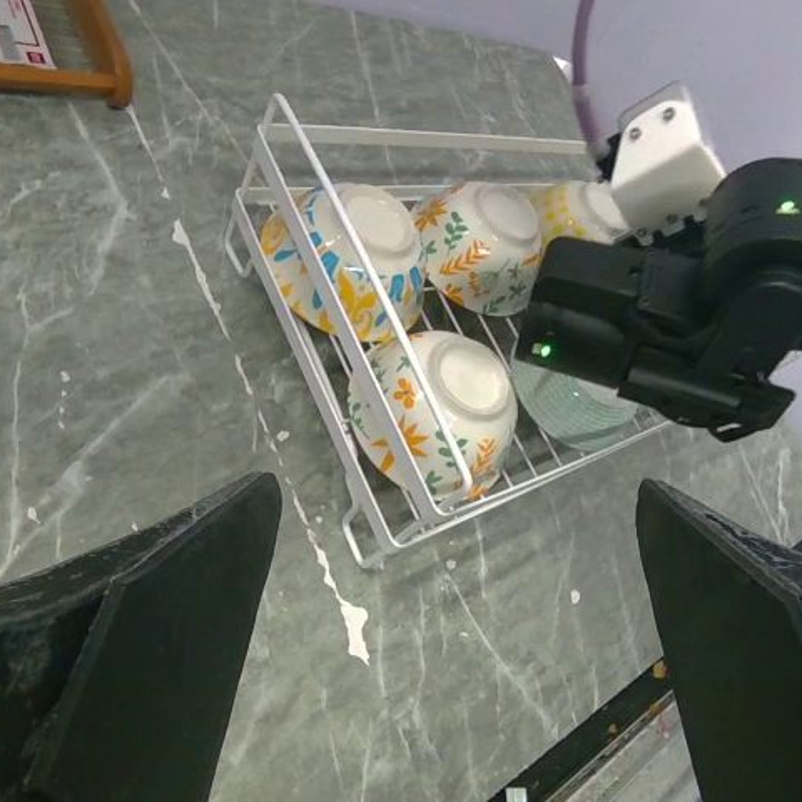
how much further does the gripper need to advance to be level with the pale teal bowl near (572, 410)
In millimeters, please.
218 millimeters

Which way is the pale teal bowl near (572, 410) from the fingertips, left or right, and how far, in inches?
right by 3.0 inches

